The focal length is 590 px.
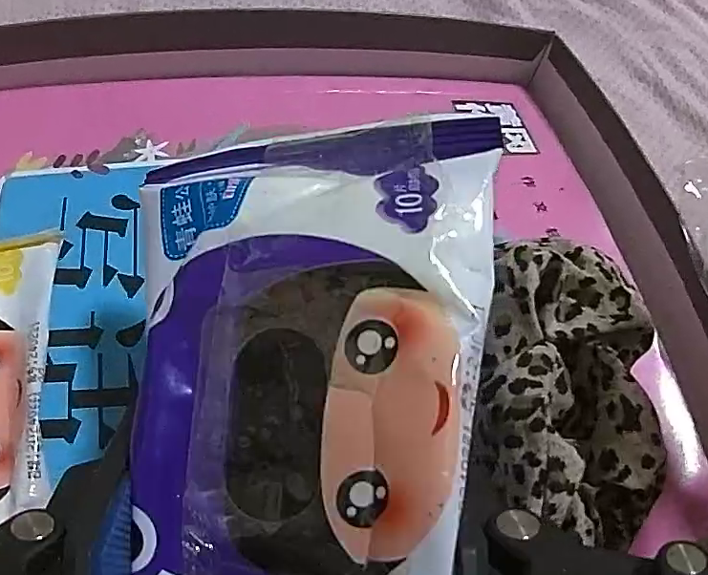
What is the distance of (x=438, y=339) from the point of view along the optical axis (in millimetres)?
89

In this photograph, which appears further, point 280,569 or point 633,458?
point 633,458

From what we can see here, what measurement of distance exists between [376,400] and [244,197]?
4.5 cm

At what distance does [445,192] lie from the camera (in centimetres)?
10.2

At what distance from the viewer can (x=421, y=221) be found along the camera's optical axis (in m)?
0.099

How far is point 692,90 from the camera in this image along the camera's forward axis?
0.293 meters

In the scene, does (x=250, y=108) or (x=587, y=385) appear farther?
(x=250, y=108)

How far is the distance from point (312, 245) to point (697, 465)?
15.6 cm

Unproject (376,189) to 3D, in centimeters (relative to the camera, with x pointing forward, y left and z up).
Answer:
(10.3, -0.4, 1.7)

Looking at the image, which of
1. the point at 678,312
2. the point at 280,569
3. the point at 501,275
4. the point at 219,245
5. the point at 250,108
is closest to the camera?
the point at 280,569

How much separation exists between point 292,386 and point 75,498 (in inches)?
1.56

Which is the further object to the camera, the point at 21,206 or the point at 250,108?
the point at 250,108

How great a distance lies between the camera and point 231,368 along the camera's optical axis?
0.309 ft

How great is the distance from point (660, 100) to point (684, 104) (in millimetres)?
20

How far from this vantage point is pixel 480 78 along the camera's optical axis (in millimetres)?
250

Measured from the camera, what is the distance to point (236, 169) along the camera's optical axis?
0.111 meters

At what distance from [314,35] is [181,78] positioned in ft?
0.185

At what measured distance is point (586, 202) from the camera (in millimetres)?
223

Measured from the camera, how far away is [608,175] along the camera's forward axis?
0.716ft

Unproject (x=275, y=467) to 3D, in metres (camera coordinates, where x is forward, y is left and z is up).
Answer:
(0.087, 0.012, -0.028)

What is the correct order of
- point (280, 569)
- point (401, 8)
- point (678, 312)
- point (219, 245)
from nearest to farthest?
point (280, 569), point (219, 245), point (678, 312), point (401, 8)

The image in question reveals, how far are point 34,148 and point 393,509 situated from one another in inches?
6.98

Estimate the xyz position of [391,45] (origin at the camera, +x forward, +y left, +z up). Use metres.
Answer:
(0.230, -0.017, 0.100)
